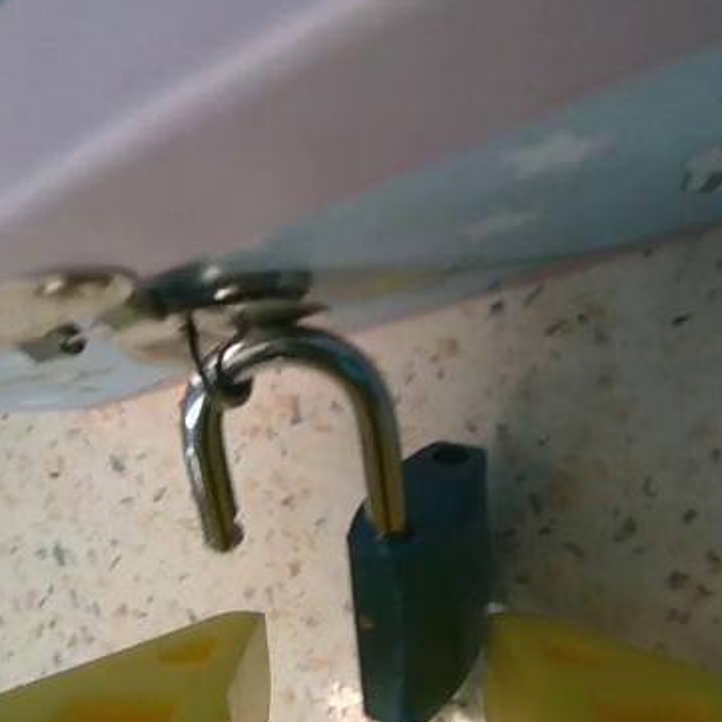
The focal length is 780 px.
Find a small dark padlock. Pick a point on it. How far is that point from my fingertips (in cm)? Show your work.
Where the fingertips would meet: at (375, 651), depth ≈ 9.3 cm
Small dark padlock: at (421, 581), depth ≈ 8.3 cm
Forward = object depth - fingertip depth = 8.3 - 9.3 = -1.0 cm
Right of the fingertips ≈ 0.5 cm
Down from the fingertips ≈ -1.1 cm
Total distance = √(forward² + right² + down²) = √((-1.0)² + 0.5² + (-1.1)²) = 1.6 cm
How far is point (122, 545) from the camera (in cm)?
14.7
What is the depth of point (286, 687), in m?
0.124
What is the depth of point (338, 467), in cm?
11.9
